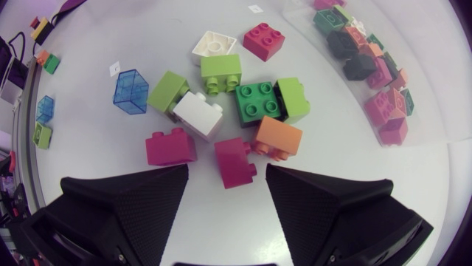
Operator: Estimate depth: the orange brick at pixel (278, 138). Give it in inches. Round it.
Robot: Depth: 4 inches.
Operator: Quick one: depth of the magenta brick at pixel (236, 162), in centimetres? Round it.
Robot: Roughly 11 centimetres from the viewpoint.
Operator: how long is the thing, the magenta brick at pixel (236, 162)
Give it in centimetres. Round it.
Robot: It's about 3 centimetres long.
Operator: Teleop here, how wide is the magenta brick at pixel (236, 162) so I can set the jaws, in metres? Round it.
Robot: I'd estimate 0.02 metres.
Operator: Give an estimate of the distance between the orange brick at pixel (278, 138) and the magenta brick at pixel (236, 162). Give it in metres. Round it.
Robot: Just about 0.03 metres.
